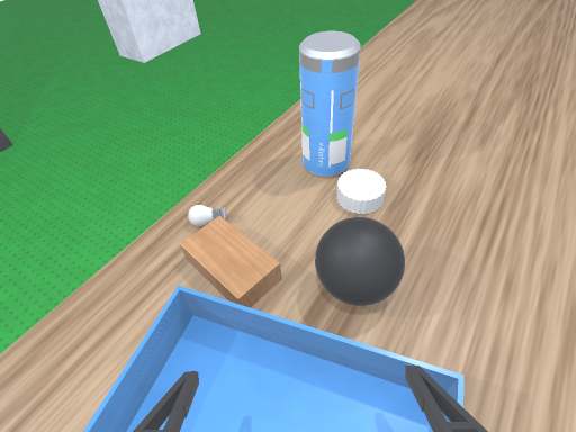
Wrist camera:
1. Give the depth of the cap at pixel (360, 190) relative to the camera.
About 33.9 cm
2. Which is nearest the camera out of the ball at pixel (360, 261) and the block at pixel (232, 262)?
The ball
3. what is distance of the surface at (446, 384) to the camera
About 20.7 cm
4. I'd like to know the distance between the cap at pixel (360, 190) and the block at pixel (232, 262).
About 14.3 cm
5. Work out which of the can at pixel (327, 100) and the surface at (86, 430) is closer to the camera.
The surface at (86, 430)
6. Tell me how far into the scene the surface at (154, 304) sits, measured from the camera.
About 28.8 cm
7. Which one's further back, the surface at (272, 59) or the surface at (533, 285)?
The surface at (272, 59)
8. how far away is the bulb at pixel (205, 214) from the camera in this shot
About 33.1 cm
